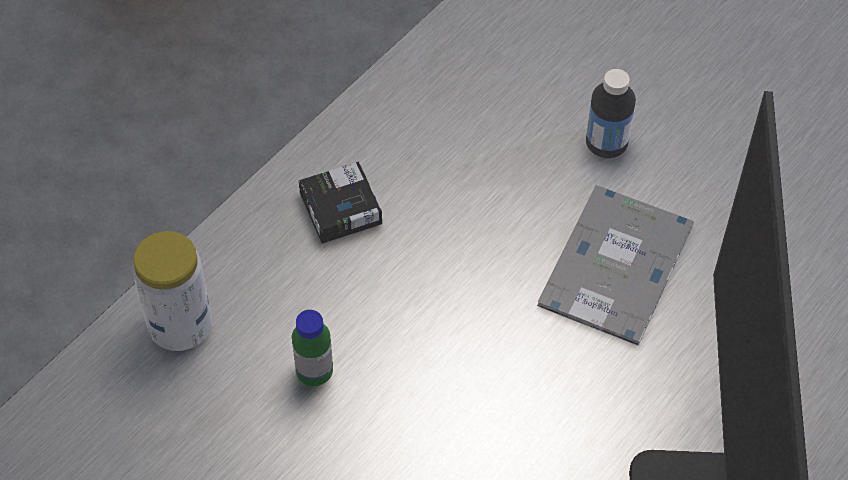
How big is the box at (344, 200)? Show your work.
Actual size ≈ 8.2 cm
Edge pixels: (308, 212), (372, 191)
Apparent size = √((372 − 308)² + (212 − 191)²) = 67 px
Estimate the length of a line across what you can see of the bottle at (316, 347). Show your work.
Actual size ≈ 4.1 cm
Edge pixels: (293, 349), (330, 346)
Apparent size = √((330 − 293)² + (349 − 346)²) = 37 px
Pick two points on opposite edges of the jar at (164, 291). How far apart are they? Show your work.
Actual size ≈ 7.3 cm
Edge pixels: (139, 297), (205, 284)
Apparent size = √((205 − 139)² + (297 − 284)²) = 67 px
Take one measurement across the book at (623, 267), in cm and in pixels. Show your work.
Actual size ≈ 12.7 cm
Edge pixels: (567, 242), (664, 285)
Apparent size = √((664 − 567)² + (285 − 242)²) = 106 px
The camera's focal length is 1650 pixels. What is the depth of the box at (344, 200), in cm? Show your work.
Distance = focal length × actual size / apparent size = 1650 × 8.2 / 67 = 201.9 cm
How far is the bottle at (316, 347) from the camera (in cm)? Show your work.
Distance = focal length × actual size / apparent size = 1650 × 4.1 / 37 = 182.8 cm
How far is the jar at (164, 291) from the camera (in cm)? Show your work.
Distance = focal length × actual size / apparent size = 1650 × 7.3 / 67 = 179.8 cm
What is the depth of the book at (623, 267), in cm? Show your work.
Distance = focal length × actual size / apparent size = 1650 × 12.7 / 106 = 197.7 cm
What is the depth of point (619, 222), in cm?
200.2
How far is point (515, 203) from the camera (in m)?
2.029
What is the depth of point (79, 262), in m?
2.864
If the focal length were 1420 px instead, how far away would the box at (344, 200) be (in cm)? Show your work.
Distance = focal length × actual size / apparent size = 1420 × 8.2 / 67 = 173.8 cm
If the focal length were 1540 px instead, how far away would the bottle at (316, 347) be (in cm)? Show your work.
Distance = focal length × actual size / apparent size = 1540 × 4.1 / 37 = 170.6 cm
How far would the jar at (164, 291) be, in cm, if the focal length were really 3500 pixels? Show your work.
Distance = focal length × actual size / apparent size = 3500 × 7.3 / 67 = 381.3 cm
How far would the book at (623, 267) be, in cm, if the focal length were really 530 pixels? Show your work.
Distance = focal length × actual size / apparent size = 530 × 12.7 / 106 = 63.5 cm
